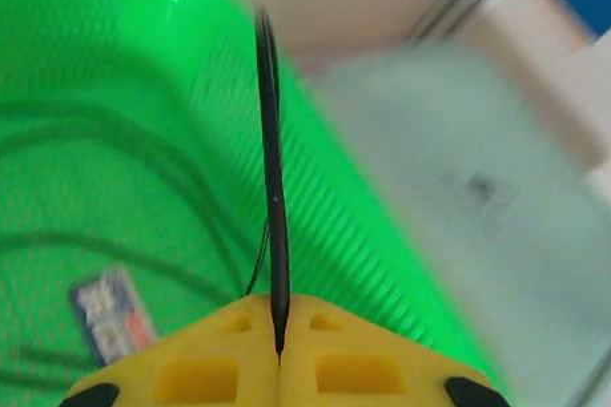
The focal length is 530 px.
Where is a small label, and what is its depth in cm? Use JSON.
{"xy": [111, 311], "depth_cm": 29.6}
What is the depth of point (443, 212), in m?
0.330
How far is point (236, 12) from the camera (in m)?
0.343
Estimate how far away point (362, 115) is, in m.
0.349
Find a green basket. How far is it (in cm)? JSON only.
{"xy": [117, 64], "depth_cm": 37.3}
